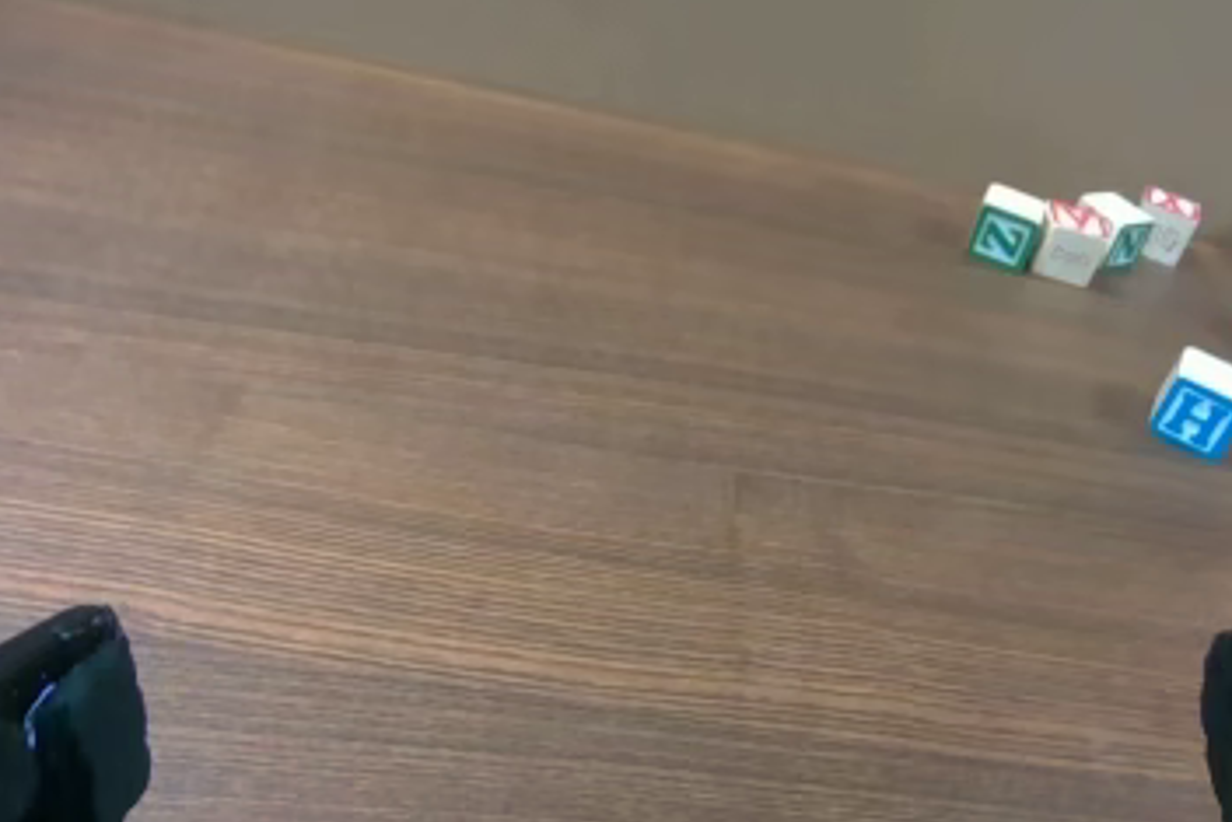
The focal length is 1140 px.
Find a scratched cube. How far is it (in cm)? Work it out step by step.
Location: (1198, 414)
Endpoints: (1183, 444), (1225, 360)
Apparent size = √((1225 - 1183)² + (444 - 360)²) = 94 px
Physical size ≈ 4.0 cm
Depth = focal length × physical size / apparent size = 1140 × 4.0 / 94 = 48.5 cm
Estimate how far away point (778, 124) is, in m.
0.629
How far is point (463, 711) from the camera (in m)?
0.279
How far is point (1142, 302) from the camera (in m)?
0.577
